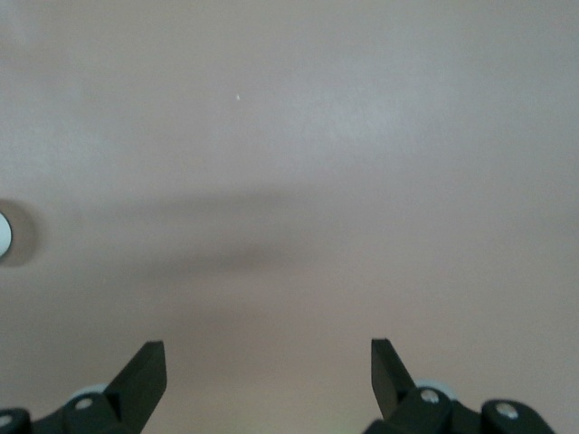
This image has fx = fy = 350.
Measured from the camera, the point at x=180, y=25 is 53.2 cm away.
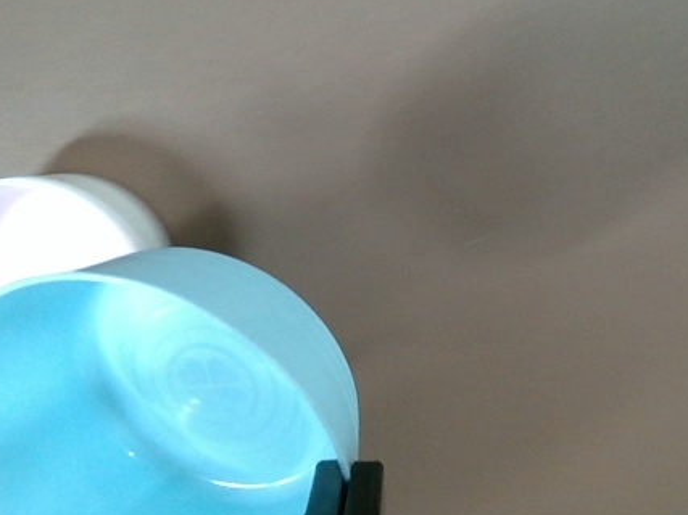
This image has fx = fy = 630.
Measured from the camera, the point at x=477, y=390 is 36.2 cm away.
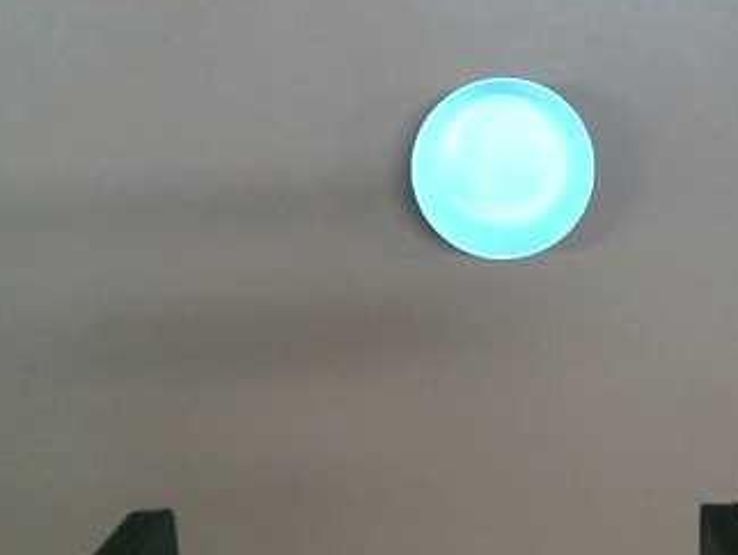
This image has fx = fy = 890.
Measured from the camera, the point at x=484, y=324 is 63.5 cm away.
